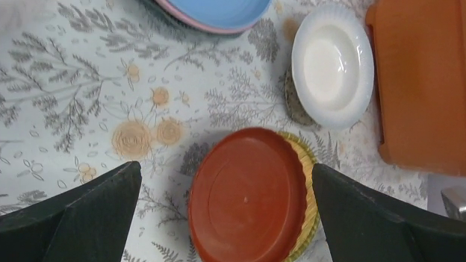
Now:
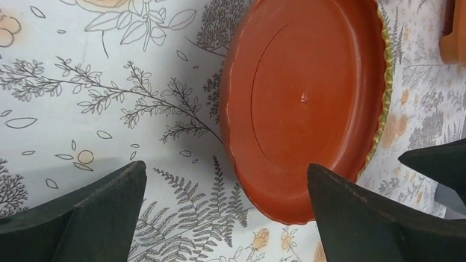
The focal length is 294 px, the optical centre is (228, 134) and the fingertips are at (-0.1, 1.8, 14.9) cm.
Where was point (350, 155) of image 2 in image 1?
[285, 236]
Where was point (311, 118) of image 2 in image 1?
[252, 212]
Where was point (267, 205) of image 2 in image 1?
out of view
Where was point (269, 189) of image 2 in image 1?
[224, 259]
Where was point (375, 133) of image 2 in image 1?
[302, 223]
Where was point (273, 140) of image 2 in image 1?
[224, 227]
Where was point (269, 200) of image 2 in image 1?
out of view
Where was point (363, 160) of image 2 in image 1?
[294, 240]
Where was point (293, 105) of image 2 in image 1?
[238, 206]
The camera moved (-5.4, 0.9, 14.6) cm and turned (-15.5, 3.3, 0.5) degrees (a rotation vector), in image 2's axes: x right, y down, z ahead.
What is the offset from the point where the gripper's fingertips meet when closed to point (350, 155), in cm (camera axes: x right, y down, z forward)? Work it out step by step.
In image 1: (285, 236)
Lens distortion: small
Without the rotation = (285, 236) rotated by (15.5, -3.3, -0.5) degrees = (265, 152)
Parallax in x = 265 - 350 = -85 px
Pixels from centre = 265 - 228 = 37 px
Depth = (focal length · move right - pixels from centre · move ahead) / parallax = (294 · (-5.4) - 37 · 14.6) / (-85) = (-1587.6 - 540.2) / (-85) = -2127.8 / (-85) = 25.0 cm
Right of the camera = (x - centre x) · depth / focal length = (350 - 228) · 25.0 / 294 = 10.4 cm
Down from the camera = (y - centre y) · depth / focal length = (155 - 134) · 25.0 / 294 = 1.8 cm
Offset = (right, down, depth) - fingertips = (10.4, 1.8, 25.0) - (-0.1, 1.8, 14.9) = (10.5, 0.0, 10.1) cm
Between the fingers? no
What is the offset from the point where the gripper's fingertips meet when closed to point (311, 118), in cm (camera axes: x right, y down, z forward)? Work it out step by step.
In image 1: (252, 212)
Lens distortion: small
Without the rotation = (252, 212) rotated by (15.5, -3.3, -0.5) degrees = (235, 130)
Parallax in x = 235 - 311 = -76 px
Pixels from centre = 235 - 228 = 7 px
Depth = (focal length · move right - pixels from centre · move ahead) / parallax = (294 · (-5.4) - 7 · 14.6) / (-76) = (-1587.6 - 102.2) / (-76) = -1689.8 / (-76) = 22.2 cm
Right of the camera = (x - centre x) · depth / focal length = (311 - 228) · 22.2 / 294 = 6.3 cm
Down from the camera = (y - centre y) · depth / focal length = (118 - 134) · 22.2 / 294 = -1.2 cm
Offset = (right, down, depth) - fingertips = (6.3, -1.2, 22.2) - (-0.1, 1.8, 14.9) = (6.4, -3.0, 7.3) cm
Between the fingers? no
